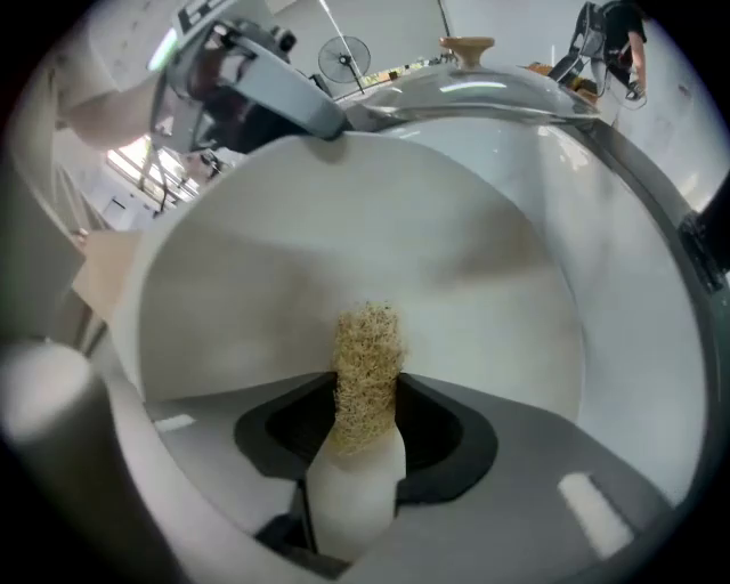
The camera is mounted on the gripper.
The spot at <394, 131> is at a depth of 5.9 inches.
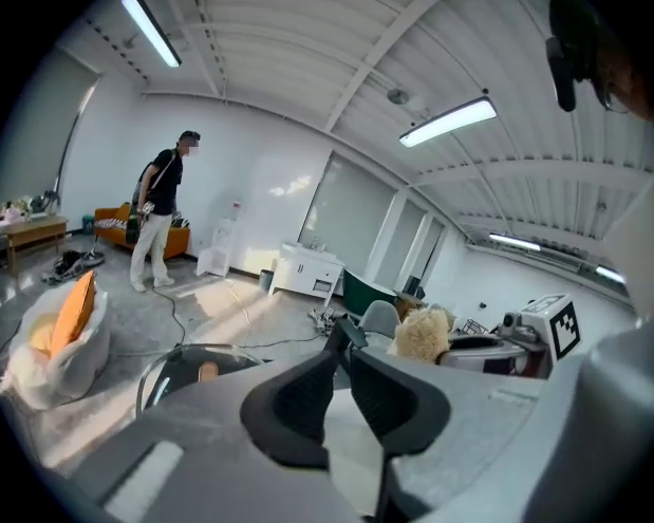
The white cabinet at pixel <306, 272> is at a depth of 89.4 inches.
